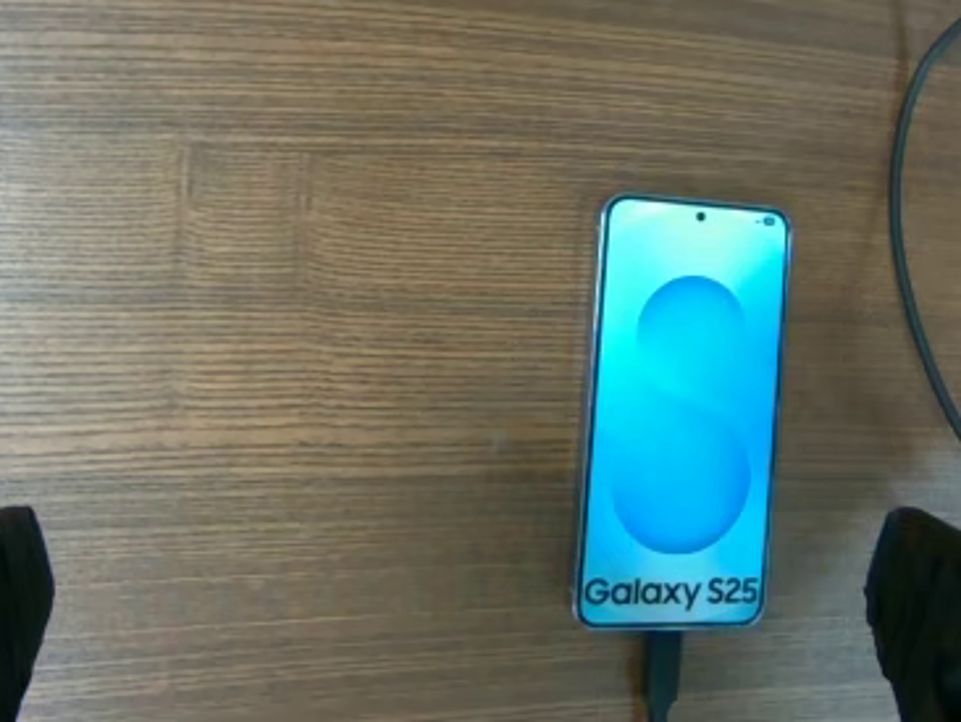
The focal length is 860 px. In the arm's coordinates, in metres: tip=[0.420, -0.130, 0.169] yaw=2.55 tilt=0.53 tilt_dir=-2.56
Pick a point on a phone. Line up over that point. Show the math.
Phone: at (691, 261)
Spot straight below the gripper: (339, 374)
Gap right in the image ≈ 0.118 m
Gap up in the image ≈ 0.037 m
Image right, in the arm's axes = (cos(yaw), sin(yaw)) = (cos(2.55), sin(2.55)) = (-0.830, 0.558)
Image up, in the arm's axes = (-sin(yaw), cos(yaw)) = (-0.558, -0.830)
Move = gap right * image right + gap up * image up = 0.118 * (-0.830, 0.558) + 0.037 * (-0.558, -0.830) = (-0.119, 0.035) m
New position = tip + move = (0.420, -0.130) + (-0.119, 0.035) = (0.301, -0.095) m
Distance to move = sqrt((-0.119)^2 + 0.035^2) = 0.124 m
Lined up before the move (within 0.02 m)? 0.124 >= 0.02, so no
